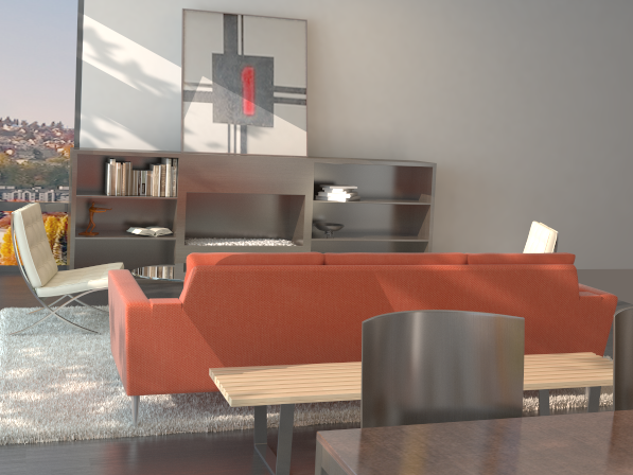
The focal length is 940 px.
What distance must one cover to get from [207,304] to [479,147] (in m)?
6.16

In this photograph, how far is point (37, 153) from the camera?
8.78 meters

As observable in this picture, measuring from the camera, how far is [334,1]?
9306mm

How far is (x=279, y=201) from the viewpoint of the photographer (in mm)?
8714

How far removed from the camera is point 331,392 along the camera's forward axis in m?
3.97

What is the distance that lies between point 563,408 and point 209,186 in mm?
4342

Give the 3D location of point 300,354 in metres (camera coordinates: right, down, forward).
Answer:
(-0.07, 0.56, 4.59)

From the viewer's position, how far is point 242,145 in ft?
29.1

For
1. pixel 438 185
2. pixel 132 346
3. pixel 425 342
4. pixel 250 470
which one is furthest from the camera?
pixel 438 185

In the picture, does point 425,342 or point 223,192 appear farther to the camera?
point 223,192

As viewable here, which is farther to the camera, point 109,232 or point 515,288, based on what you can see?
point 109,232

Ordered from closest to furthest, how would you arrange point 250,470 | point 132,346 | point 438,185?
point 250,470
point 132,346
point 438,185

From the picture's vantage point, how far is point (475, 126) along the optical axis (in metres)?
9.92

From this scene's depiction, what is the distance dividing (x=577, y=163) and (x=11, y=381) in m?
7.07

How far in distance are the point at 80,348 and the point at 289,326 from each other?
1.88 metres

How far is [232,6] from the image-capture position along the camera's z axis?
9032mm

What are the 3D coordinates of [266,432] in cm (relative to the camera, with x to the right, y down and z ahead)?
(-22, 88, 434)

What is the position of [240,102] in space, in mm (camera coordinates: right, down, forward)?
(-717, -1276, 8880)

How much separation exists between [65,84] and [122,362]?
487 centimetres

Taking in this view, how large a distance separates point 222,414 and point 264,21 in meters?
5.23

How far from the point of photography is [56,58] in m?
8.71

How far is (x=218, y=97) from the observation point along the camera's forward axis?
8825 millimetres

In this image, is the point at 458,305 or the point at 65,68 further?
the point at 65,68
